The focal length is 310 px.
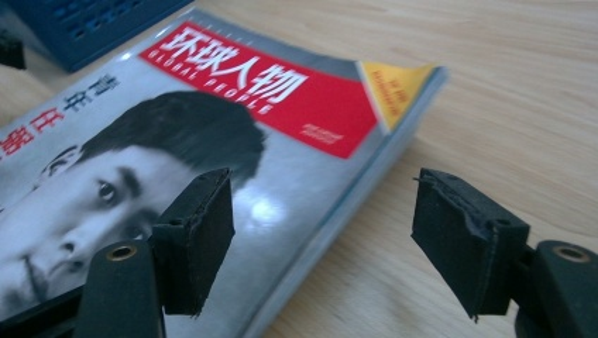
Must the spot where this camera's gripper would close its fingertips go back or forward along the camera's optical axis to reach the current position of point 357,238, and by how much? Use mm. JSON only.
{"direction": "forward", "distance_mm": 43}

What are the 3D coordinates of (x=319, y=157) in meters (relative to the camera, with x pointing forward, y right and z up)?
(0.153, 0.011, 0.006)

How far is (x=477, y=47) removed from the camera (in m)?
0.231

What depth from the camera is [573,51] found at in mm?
212

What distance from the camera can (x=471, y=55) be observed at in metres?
0.226

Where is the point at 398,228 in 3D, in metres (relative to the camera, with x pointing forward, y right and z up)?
(0.155, 0.051, -0.030)

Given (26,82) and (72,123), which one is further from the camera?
(26,82)

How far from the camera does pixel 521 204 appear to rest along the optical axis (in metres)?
0.153

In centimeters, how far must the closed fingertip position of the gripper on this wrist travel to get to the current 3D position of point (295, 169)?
4.1

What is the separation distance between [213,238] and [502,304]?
0.225 ft

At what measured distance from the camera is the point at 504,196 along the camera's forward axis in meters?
0.157

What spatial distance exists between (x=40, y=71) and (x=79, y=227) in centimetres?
27.2

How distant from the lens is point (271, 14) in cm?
31.2

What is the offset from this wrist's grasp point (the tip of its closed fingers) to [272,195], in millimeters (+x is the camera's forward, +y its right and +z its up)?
(31, -21, -4)

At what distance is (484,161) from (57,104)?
0.264m

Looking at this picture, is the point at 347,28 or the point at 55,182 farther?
the point at 347,28

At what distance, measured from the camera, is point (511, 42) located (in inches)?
8.98

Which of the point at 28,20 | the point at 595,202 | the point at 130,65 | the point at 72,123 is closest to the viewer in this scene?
the point at 595,202

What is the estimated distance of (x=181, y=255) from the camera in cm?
6.4

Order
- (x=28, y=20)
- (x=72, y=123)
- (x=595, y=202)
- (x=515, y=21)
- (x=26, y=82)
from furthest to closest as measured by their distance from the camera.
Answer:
(x=26, y=82)
(x=28, y=20)
(x=515, y=21)
(x=72, y=123)
(x=595, y=202)

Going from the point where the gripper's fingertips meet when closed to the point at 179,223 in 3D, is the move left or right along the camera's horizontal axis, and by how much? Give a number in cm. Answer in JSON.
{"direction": "left", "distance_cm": 3.4}

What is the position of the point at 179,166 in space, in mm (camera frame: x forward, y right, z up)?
(154, -59, 1)

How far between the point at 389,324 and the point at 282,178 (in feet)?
0.264

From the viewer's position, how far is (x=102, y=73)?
0.211 meters

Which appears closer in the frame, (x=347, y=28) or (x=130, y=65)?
(x=130, y=65)

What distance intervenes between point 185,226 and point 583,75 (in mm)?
259

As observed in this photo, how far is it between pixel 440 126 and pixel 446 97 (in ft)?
0.089
